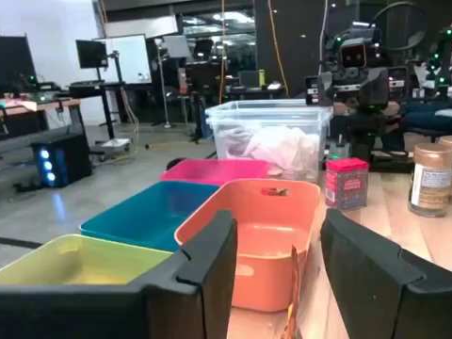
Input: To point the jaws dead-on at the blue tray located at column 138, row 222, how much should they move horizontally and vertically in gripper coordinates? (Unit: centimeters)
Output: The in-plane displacement from the gripper axis to the blue tray located at column 138, row 222 amounts to 18.1 cm left and 17.6 cm down.
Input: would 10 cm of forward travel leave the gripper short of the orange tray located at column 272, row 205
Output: yes
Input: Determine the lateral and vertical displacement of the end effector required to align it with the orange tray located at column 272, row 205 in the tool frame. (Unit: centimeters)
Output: It's 2.3 cm right and 14.8 cm down in the gripper's frame.
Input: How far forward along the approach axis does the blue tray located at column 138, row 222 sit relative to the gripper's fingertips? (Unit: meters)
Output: 0.315 m along the approach axis.
